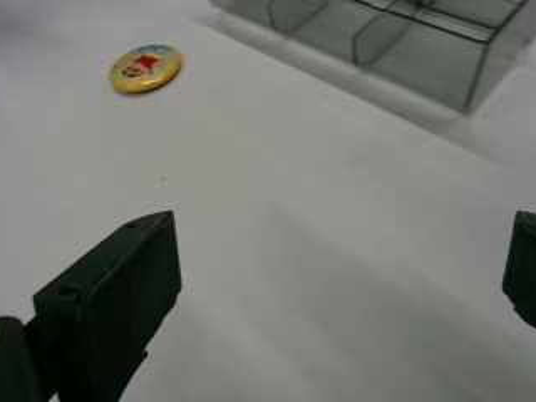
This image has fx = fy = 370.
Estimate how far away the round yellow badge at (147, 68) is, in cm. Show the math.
Physical size: about 4.2 cm
Edges: (113, 68), (180, 68)
Size in pixels = 180 - 113 = 67 px
Depth = focal length * physical size / size in pixels = 370 * 4.2 / 67 = 23.2 cm
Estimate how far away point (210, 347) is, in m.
0.129
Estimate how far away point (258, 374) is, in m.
0.122
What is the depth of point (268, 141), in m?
0.179
